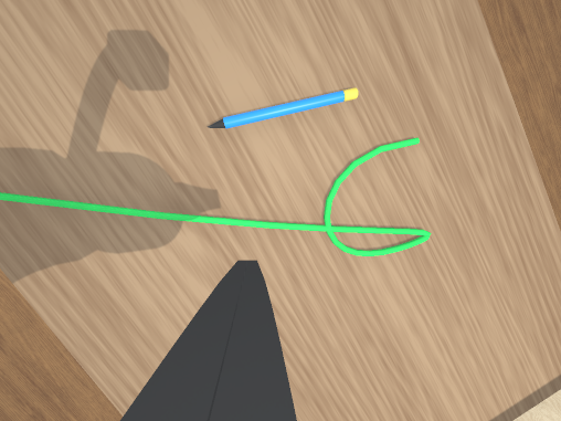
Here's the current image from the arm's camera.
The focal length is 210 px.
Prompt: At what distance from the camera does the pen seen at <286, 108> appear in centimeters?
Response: 18.9 cm

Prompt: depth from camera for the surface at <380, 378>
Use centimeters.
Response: 23.9 cm

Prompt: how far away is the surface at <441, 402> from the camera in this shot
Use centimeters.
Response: 25.1 cm

